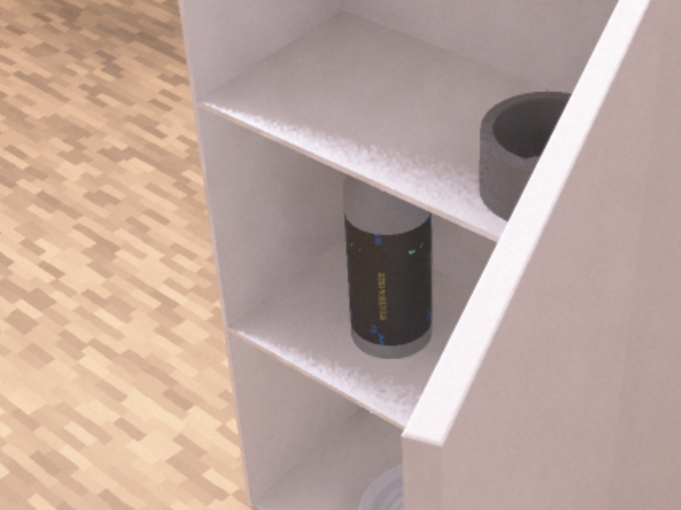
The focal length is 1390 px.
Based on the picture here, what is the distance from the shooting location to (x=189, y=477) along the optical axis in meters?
1.375

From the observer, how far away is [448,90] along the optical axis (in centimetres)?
104.4

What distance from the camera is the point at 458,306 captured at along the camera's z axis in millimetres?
1201

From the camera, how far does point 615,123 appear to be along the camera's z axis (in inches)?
25.67

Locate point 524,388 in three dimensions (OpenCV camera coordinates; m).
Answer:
(0.076, 0.055, 0.570)

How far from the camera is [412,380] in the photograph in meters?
1.132

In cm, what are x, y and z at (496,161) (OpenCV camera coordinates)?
(10.0, -6.0, 89.6)

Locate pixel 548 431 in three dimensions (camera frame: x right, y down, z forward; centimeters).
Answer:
(9.8, 8.4, 65.4)

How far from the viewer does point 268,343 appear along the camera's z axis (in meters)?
1.176

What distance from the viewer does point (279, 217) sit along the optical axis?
1.192 meters

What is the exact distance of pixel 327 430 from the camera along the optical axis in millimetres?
1398

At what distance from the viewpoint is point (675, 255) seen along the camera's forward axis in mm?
916
